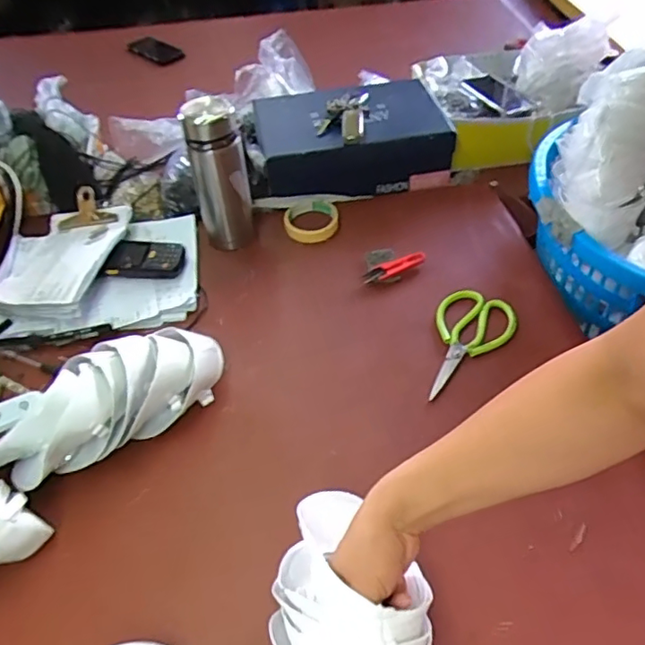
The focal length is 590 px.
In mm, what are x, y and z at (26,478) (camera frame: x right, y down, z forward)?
(-333, 176, 661)

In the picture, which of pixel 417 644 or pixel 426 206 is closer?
pixel 417 644

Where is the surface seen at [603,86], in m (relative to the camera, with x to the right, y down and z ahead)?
(0.378, -0.318, 0.792)

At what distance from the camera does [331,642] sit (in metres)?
0.447

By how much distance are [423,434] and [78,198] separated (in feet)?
2.160

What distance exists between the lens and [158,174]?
3.389 ft

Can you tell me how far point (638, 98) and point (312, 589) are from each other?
28.02 inches

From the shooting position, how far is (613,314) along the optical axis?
79.5 cm

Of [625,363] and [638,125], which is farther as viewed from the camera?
[638,125]

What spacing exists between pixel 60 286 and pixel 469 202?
0.658m

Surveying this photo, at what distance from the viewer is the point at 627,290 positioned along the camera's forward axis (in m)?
0.735

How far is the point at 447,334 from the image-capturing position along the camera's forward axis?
0.777 metres

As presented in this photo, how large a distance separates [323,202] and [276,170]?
101mm

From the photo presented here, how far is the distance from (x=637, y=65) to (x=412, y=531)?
715 mm

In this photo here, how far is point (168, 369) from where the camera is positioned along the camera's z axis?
683 mm

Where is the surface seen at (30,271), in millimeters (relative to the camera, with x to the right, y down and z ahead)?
(-438, -76, 882)

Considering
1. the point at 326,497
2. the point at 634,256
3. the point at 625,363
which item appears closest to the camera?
the point at 625,363

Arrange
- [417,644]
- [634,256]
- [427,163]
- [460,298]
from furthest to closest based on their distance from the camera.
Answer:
1. [427,163]
2. [460,298]
3. [634,256]
4. [417,644]

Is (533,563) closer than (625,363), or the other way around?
(625,363)

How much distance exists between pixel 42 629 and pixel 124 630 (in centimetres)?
7.7

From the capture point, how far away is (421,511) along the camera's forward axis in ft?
1.561

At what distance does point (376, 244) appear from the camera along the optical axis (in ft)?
2.996

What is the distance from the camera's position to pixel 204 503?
2.171 ft
